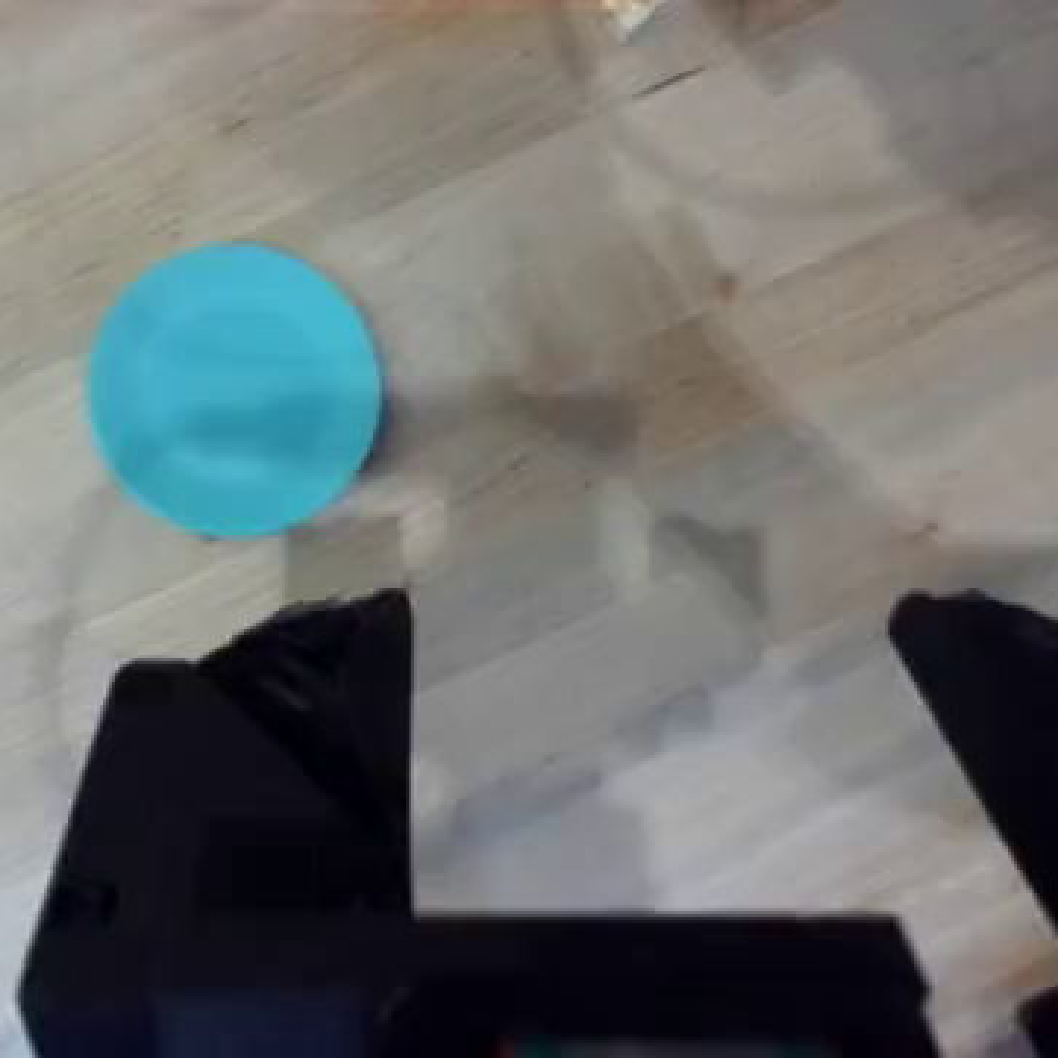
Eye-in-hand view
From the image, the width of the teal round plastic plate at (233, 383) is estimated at 4.6 inches.
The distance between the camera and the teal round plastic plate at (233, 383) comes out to 16.6 inches.
